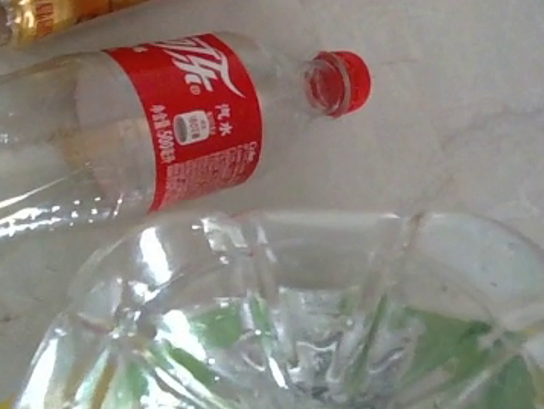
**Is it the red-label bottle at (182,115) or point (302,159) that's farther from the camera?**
It would be point (302,159).

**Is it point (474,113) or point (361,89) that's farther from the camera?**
It would be point (474,113).

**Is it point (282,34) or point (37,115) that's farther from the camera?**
It would be point (282,34).

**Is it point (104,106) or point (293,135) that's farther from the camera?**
It would be point (293,135).

